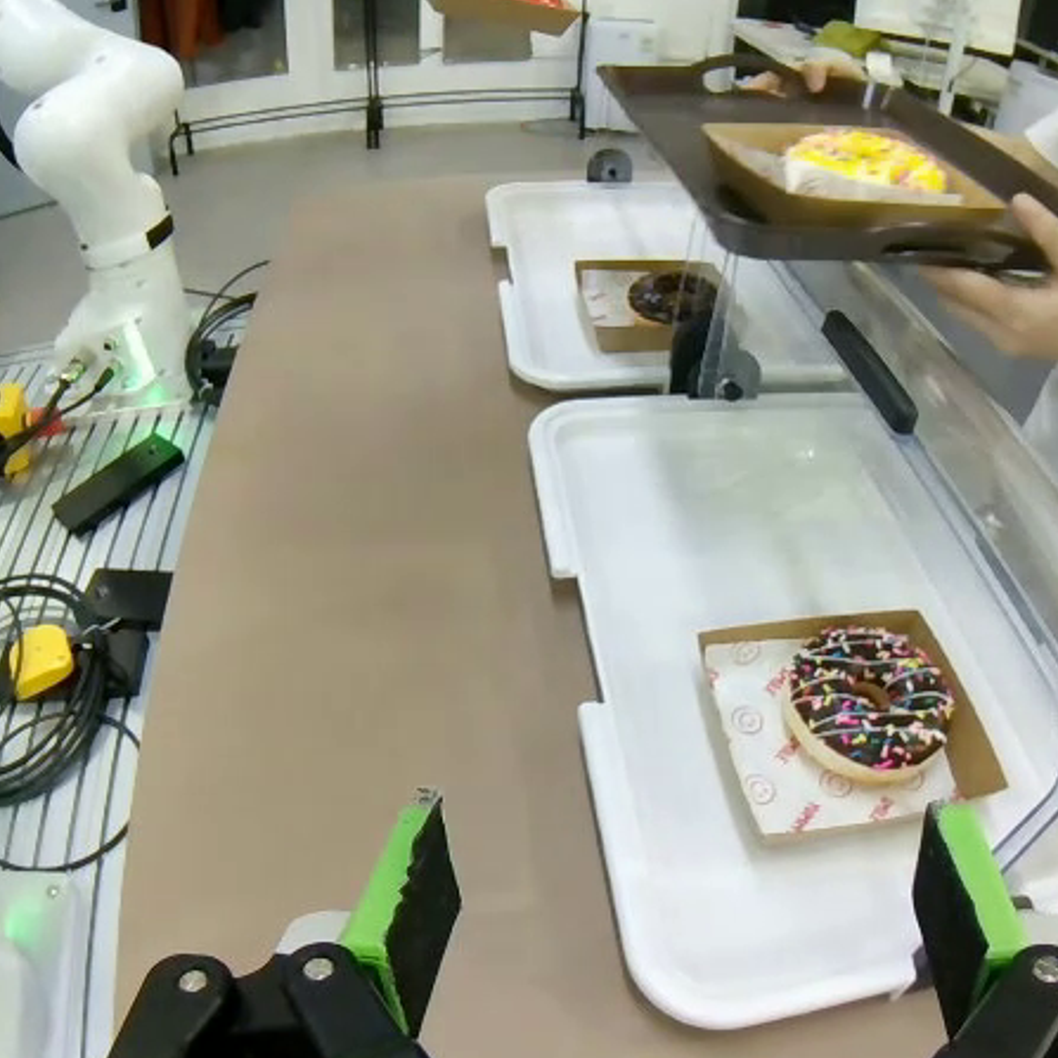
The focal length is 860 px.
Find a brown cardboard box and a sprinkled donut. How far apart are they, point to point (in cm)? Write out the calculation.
Brown cardboard box: at (867, 214), depth ≈ 43.1 cm
Sprinkled donut: at (874, 706), depth ≈ 43.7 cm
Offset in the image plane ≈ 26.7 cm
Depth offset = 43.7 − 43.1 = 0.6 cm
Straight-line distance = √(offset in the image plane² + depth offset²) = √(26.7² + 0.6²) = 26.7 cm
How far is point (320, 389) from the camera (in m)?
0.68
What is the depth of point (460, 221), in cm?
93.5
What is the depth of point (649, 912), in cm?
36.9
